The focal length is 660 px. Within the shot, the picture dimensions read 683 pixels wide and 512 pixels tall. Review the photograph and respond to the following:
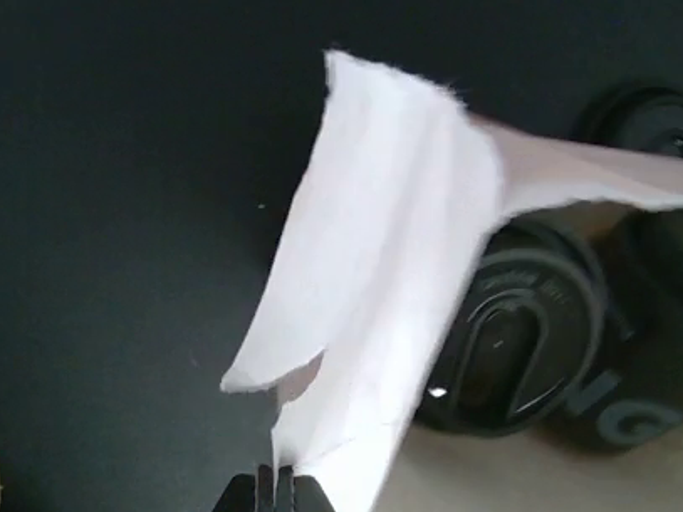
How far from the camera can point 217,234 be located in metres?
0.34

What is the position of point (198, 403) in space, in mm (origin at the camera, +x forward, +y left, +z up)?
(340, 75, -78)

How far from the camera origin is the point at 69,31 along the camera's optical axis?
12.19 inches

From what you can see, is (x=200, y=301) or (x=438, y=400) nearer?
(x=438, y=400)

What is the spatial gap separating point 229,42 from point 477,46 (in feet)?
0.44

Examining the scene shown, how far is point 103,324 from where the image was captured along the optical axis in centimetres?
32.4

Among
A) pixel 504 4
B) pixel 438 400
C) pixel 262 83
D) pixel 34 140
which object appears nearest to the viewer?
pixel 438 400

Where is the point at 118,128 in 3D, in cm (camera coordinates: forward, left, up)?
(31.9, 11.1, 6.3)

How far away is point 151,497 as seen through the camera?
1.105 ft

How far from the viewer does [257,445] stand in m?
0.35

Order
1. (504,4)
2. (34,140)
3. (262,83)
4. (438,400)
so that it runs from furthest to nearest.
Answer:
(504,4)
(262,83)
(34,140)
(438,400)

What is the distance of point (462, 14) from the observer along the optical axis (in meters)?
0.36

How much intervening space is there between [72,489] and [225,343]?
11.0 cm

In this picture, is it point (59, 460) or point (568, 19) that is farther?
point (568, 19)

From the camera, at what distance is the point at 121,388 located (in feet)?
1.08

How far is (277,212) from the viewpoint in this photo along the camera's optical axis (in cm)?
34.5

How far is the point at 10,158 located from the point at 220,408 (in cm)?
16.5

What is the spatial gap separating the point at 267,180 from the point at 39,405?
16.4 cm

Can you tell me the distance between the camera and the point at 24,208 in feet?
1.01

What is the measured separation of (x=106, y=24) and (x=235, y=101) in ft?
0.24

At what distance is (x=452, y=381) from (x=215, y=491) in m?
0.17

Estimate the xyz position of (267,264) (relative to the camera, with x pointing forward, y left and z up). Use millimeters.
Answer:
(345, 39, -5)

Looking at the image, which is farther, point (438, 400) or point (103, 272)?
point (103, 272)
